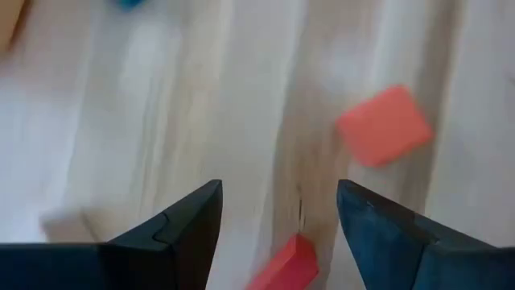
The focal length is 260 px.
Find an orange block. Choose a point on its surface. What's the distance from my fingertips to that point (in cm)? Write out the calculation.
Where the fingertips would meet: pixel (283, 193), depth ≈ 11.0 cm
Orange block: pixel (383, 128), depth ≈ 12.2 cm
Ahead = object depth - fingertip depth = 12.2 - 11.0 = 1.2 cm
Right of the fingertips ≈ 4.8 cm
Down from the fingertips ≈ -2.8 cm
Straight-line distance = √(ahead² + right² + down²) = √(1.2² + 4.8² + (-2.8)²) = 5.7 cm
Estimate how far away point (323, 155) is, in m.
0.15
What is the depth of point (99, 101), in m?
0.17
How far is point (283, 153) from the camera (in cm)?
15.7
